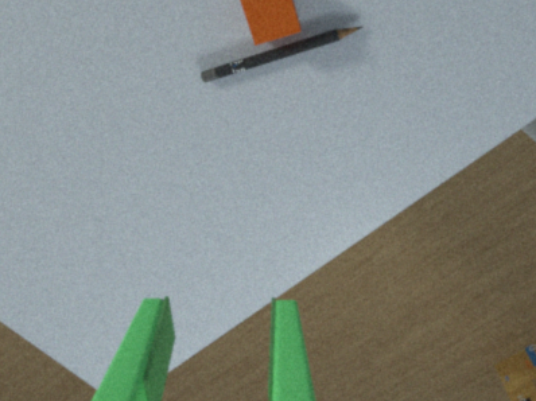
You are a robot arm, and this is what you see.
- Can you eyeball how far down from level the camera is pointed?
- 61°
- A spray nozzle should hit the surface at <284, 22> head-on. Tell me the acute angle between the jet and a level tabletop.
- 90°
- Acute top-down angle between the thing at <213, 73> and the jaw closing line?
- 19°
